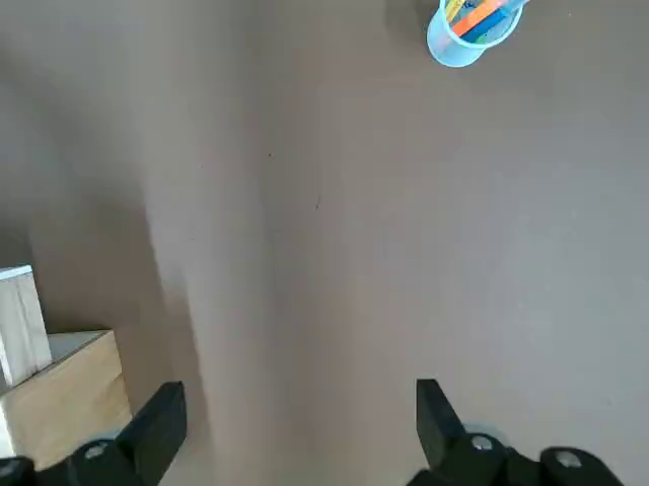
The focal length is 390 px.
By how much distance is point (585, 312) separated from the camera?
23.02 inches

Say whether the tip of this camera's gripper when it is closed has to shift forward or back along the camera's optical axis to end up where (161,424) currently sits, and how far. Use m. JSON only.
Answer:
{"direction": "back", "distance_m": 0.038}

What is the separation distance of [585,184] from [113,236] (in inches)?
27.70

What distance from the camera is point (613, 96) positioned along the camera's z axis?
528mm

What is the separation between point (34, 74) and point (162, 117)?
197 millimetres

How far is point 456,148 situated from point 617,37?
0.803 ft

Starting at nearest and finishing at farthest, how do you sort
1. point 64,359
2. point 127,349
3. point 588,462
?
point 588,462, point 64,359, point 127,349

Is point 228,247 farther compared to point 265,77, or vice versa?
point 228,247

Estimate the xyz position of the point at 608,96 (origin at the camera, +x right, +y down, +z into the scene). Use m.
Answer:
(0.384, -0.201, 0.529)

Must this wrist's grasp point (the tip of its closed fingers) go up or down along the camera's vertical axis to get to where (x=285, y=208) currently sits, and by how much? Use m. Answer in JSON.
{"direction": "up", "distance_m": 0.109}

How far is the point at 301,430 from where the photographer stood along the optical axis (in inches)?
25.53

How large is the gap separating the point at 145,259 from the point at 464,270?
0.489 metres

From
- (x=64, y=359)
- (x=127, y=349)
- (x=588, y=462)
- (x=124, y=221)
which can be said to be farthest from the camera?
(x=127, y=349)

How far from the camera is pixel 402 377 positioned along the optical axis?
621 mm

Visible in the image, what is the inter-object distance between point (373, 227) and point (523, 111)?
261mm

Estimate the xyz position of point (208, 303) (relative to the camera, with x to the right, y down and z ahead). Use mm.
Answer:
(-185, 92, 617)

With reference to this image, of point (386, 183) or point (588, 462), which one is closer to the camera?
point (588, 462)

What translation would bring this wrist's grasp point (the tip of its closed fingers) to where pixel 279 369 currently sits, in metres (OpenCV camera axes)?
(-0.066, 0.146, 0.475)

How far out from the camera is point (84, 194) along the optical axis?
597mm

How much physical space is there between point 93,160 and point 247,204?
0.243 metres

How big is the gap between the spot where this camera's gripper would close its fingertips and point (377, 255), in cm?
44.2

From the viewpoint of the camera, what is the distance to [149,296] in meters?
0.621

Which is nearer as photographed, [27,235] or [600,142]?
[600,142]

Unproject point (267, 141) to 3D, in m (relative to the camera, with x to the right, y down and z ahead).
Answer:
(-0.085, -0.150, 0.566)

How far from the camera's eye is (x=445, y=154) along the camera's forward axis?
0.555m

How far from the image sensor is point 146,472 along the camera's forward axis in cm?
10.9

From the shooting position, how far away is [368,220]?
0.579m
